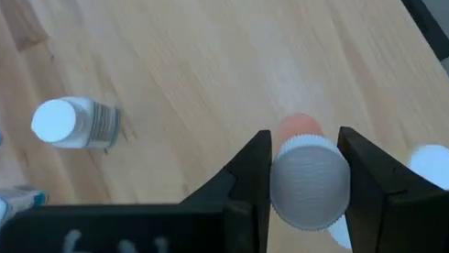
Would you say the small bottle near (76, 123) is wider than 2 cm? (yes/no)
Yes.
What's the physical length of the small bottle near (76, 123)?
Approximately 8.3 cm.
